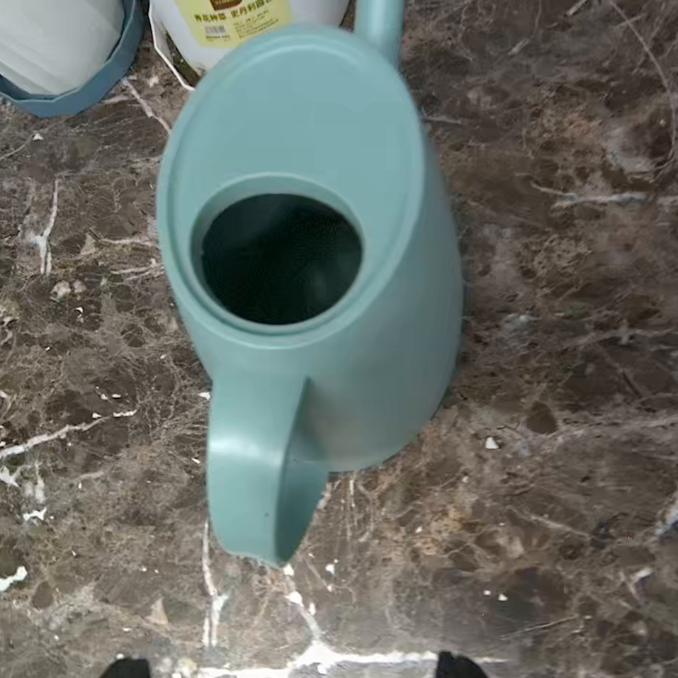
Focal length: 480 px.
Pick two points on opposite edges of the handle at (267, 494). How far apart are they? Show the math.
Real span ≈ 6.3 cm
Opposite edges: (267, 377), (267, 562)
Span in pixels = 562 - 377 = 185 px
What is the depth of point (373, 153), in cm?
13.6
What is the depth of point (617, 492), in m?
0.26
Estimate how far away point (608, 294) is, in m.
0.27
